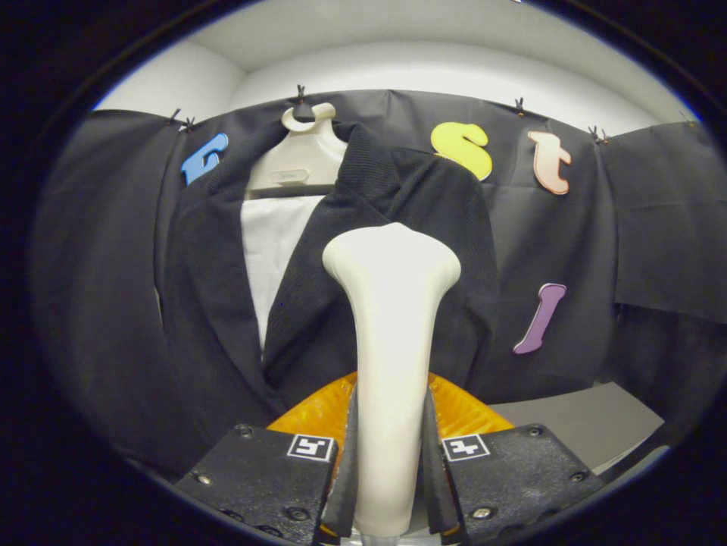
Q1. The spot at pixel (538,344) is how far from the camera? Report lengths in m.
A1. 0.50

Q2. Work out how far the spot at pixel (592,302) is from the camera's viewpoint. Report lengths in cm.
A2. 45

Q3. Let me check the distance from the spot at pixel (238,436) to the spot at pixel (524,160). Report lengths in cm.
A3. 70

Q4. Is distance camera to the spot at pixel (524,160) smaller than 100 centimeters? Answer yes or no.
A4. Yes.

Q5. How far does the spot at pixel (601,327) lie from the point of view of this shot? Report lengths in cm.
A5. 45

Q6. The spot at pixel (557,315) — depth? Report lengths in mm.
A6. 483

